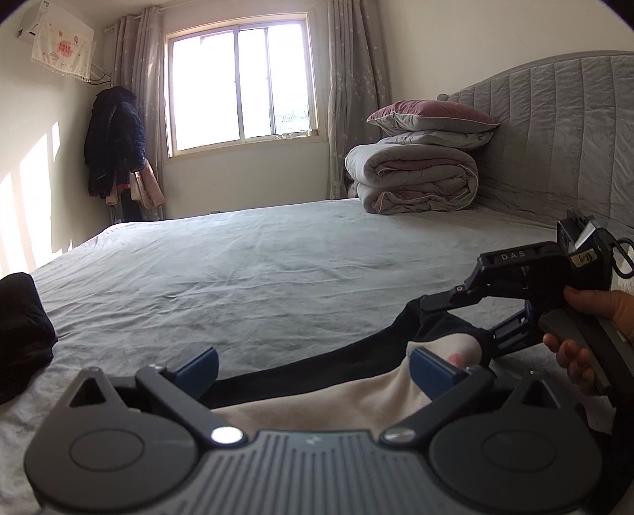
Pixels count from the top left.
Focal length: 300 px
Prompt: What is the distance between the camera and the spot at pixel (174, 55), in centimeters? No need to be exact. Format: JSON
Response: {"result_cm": 203}

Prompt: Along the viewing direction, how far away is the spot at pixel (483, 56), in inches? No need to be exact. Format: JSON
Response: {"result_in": 39}

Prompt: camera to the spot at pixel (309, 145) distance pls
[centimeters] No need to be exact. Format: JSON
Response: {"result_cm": 242}

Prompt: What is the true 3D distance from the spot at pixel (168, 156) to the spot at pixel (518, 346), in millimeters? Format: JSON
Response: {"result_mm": 2811}

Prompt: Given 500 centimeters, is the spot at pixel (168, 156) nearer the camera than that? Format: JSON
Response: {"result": true}

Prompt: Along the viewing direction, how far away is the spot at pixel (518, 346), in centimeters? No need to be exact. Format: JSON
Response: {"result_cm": 24}

